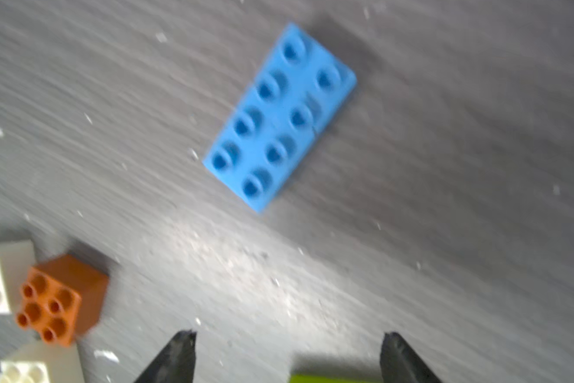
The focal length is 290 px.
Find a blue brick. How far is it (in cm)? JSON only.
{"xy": [295, 95], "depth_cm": 11.1}
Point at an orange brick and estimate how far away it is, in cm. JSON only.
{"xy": [64, 289], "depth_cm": 14.7}
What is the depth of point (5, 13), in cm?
15.3
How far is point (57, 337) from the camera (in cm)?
14.8
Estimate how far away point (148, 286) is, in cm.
15.8
